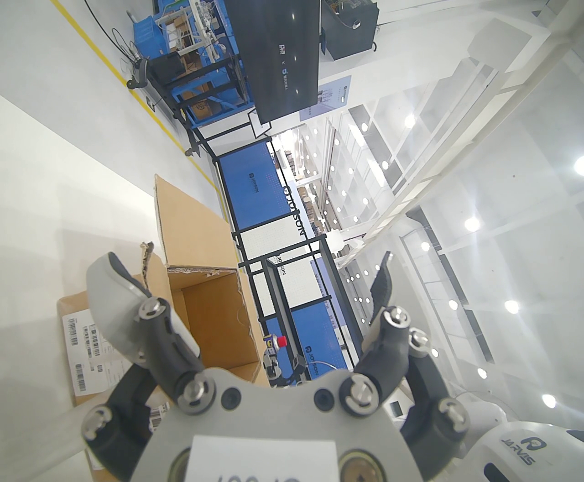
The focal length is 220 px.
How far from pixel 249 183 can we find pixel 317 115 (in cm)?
167.8

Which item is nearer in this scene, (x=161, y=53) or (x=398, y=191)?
(x=161, y=53)

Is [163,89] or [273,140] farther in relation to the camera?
[273,140]

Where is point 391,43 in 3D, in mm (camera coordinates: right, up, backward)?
(1716, 3084, -3119)

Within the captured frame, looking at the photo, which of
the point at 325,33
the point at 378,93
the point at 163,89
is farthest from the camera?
the point at 378,93

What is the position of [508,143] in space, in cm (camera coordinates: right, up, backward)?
(469.7, 208.8, -409.8)

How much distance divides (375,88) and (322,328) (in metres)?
3.995

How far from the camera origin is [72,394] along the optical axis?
22.8 cm

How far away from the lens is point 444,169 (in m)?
4.461

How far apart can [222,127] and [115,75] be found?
1.853m

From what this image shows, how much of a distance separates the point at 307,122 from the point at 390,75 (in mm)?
1505

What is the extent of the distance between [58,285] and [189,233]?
176 mm

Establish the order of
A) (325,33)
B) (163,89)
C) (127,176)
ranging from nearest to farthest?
(127,176), (163,89), (325,33)

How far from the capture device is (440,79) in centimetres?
386.2

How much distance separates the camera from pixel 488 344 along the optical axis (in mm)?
4279

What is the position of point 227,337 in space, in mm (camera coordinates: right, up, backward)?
(-125, -226, -531)

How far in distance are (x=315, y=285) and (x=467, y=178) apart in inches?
155.12

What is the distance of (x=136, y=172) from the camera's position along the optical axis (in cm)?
161.8

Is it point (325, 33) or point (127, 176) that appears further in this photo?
point (325, 33)

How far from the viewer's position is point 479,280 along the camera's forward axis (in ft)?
14.085

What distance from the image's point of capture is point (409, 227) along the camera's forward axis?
5365mm

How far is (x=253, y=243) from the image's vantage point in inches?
137.28

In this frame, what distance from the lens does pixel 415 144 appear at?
438.1cm
